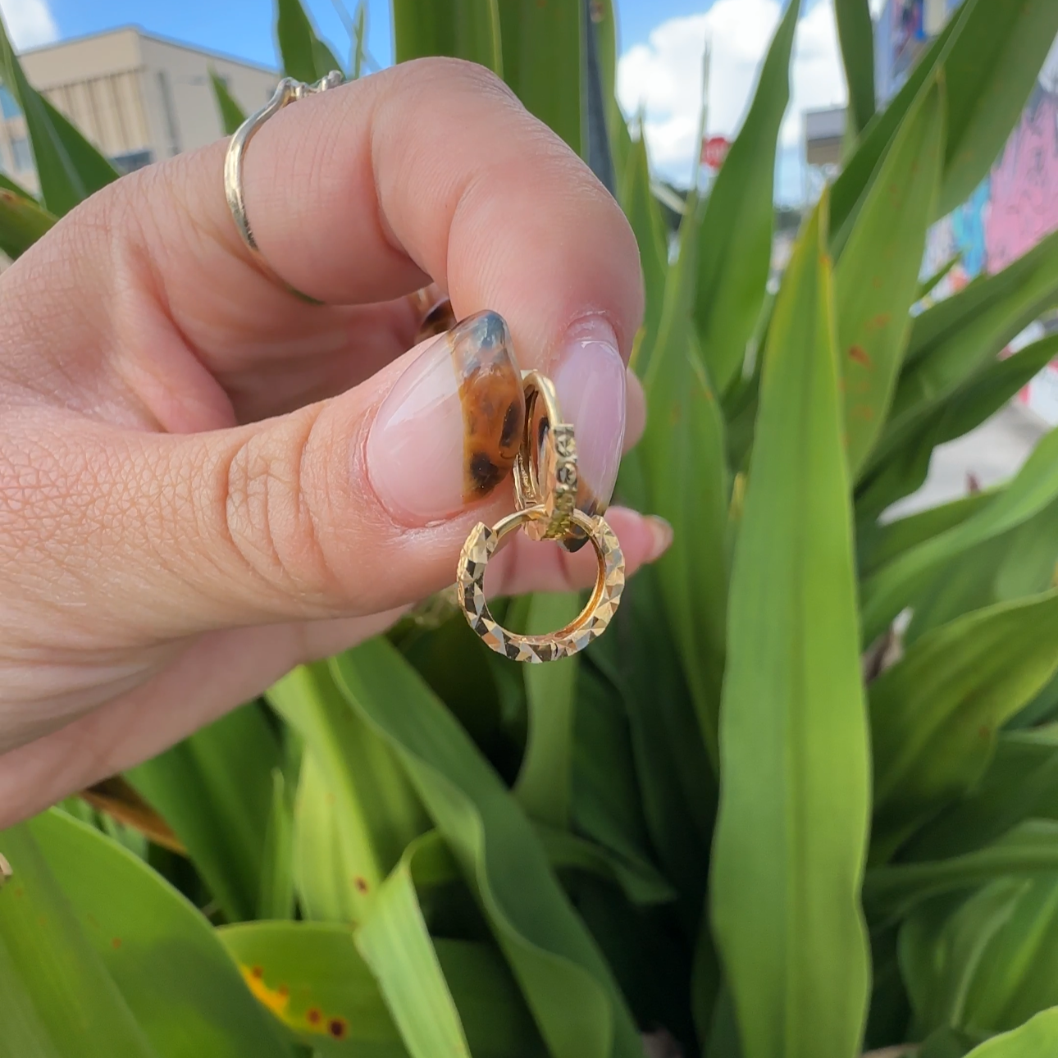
(1) please estimate depth for the gold ring at (239, 152)
Solution: Around 10.3 cm.
